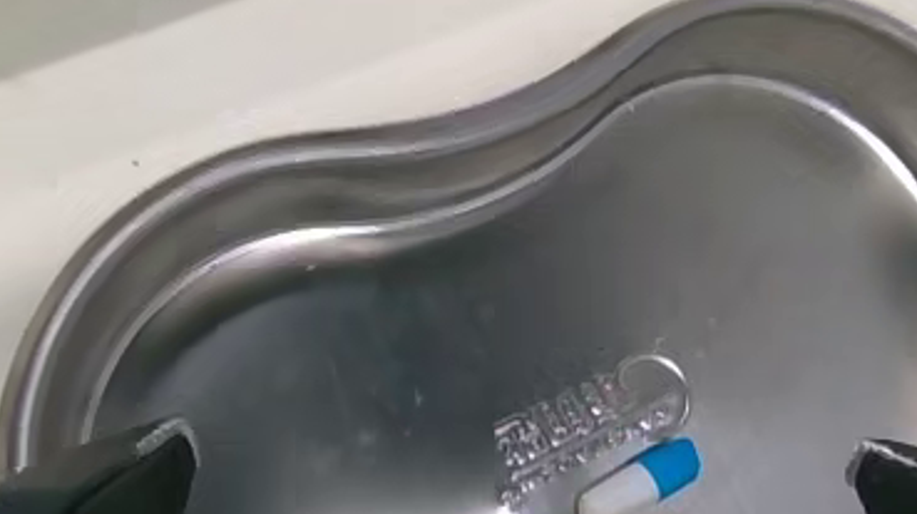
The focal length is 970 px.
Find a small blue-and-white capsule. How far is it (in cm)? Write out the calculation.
Location: (667, 468)
Edge pixels: (578, 513), (696, 454)
Size in pixels = √((696 − 578)² + (513 − 454)²) = 132 px
Real size ≈ 2.3 cm
Depth = focal length × real size / size in pixels = 970 × 2.3 / 132 = 16.9 cm
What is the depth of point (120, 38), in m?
0.157
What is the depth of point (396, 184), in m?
0.151
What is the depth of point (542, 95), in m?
0.151
